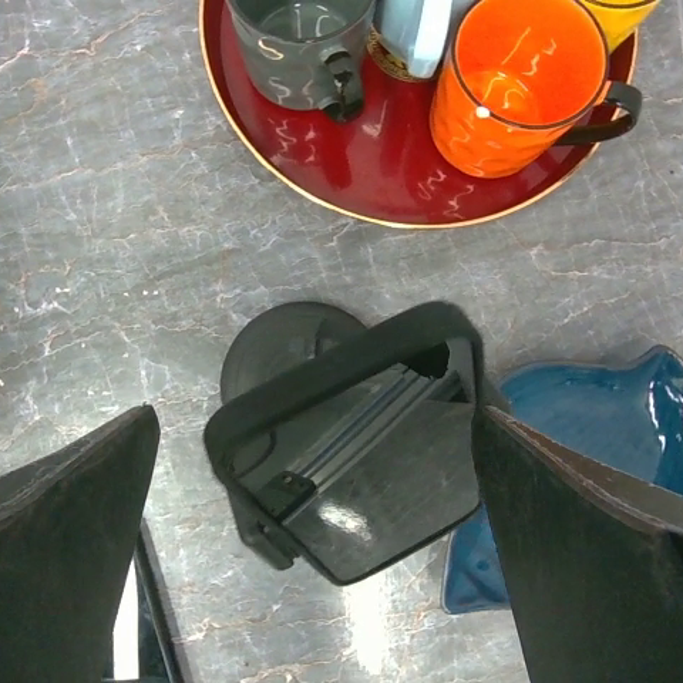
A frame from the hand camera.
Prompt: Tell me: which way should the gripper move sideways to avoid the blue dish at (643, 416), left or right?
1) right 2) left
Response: 2) left

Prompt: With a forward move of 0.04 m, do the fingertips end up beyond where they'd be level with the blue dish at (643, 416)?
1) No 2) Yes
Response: 1) No

